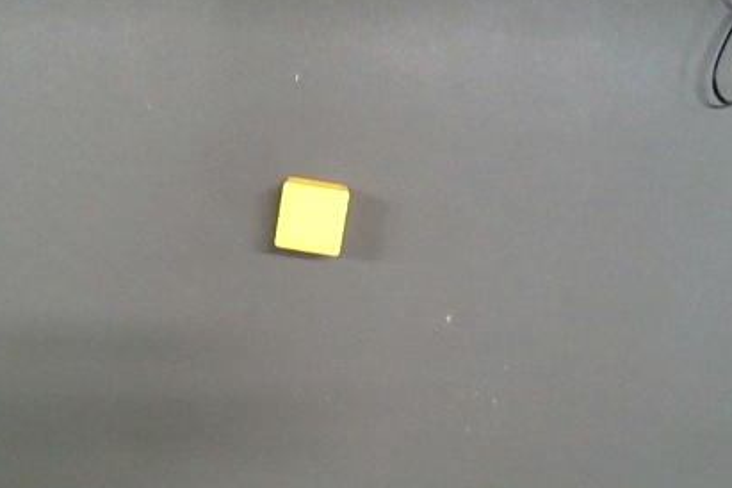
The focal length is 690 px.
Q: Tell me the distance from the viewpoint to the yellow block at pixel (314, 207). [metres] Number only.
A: 0.528
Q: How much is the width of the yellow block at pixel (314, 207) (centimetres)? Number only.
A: 5.1
